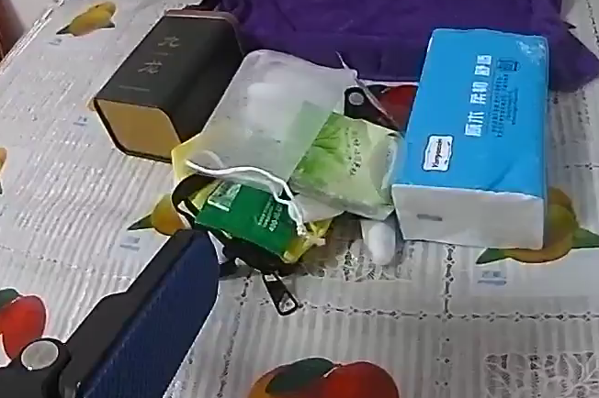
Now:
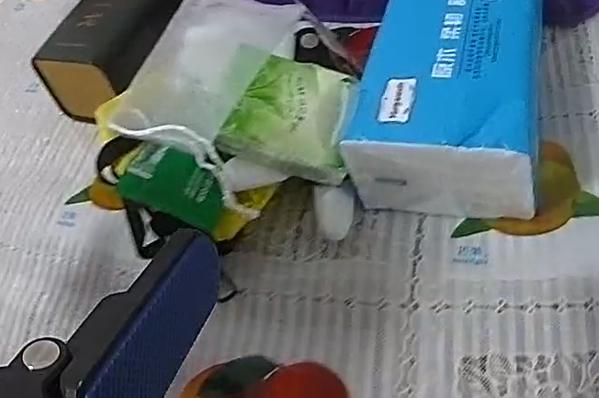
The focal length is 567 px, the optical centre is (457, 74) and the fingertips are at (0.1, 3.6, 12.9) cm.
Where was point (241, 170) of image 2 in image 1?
[307, 206]
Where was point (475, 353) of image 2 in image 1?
[497, 353]
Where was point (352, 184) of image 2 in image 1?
[395, 220]
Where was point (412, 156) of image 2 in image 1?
[448, 198]
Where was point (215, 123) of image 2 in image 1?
[287, 167]
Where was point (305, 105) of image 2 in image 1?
[360, 155]
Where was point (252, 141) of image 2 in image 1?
[316, 183]
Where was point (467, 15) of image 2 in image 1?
[490, 83]
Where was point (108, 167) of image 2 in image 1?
[183, 200]
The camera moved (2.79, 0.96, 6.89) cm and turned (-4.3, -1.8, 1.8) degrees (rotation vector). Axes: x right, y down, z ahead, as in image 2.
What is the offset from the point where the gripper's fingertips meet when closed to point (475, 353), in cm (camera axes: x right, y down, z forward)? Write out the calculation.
Same point in image 1: (497, 353)
Lens distortion: too large to triangulate
Depth ≈ 22.9 cm
Right of the camera ≈ 0.8 cm
Down from the camera ≈ 12.4 cm
Offset = (right, down, depth) - fingertips = (0.8, 12.4, 22.9) - (0.1, 3.6, 12.9) = (0.7, 8.8, 10.0) cm
Between the fingers? no
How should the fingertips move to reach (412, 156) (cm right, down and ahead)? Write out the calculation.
Same point in image 1: (448, 198)
Lens distortion: small
Without the rotation = (448, 198) rotated by (4.3, 1.8, -1.8) degrees = (469, 154)
Shift in x = 469 - 412 = 57 px
Pixels from centre = 469 - 457 = 12 px
Depth = (focal length * move right - pixels from centre * move ahead) / shift = (567 * 2.79 - 12 * 6.89) / 57 = (1581.93 - 82.68) / 57 = 1499.25 / 57 = 26.3 cm
Right of the camera = (x - centre x) * depth / focal length = (412 - 457) * 26.3 / 567 = -2.1 cm
Down from the camera = (y - centre y) * depth / focal length = (156 - 74) * 26.3 / 567 = 3.8 cm
Offset = (right, down, depth) - fingertips = (-2.1, 3.8, 26.3) - (0.1, 3.6, 12.9) = (-2.2, 0.2, 13.4) cm
Between the fingers? no
